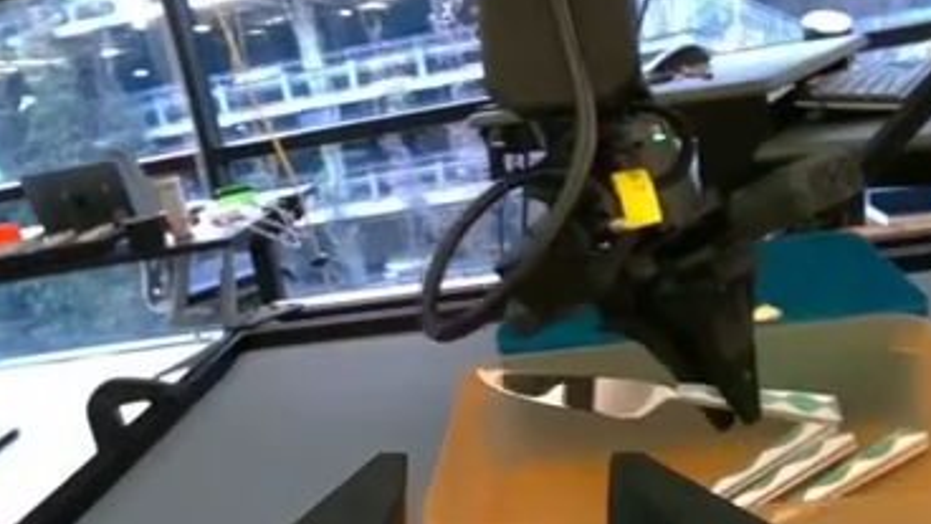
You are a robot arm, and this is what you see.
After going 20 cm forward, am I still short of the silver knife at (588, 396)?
yep

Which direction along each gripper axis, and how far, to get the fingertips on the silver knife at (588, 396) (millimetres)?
Go 78 mm right, 132 mm down and 330 mm forward.

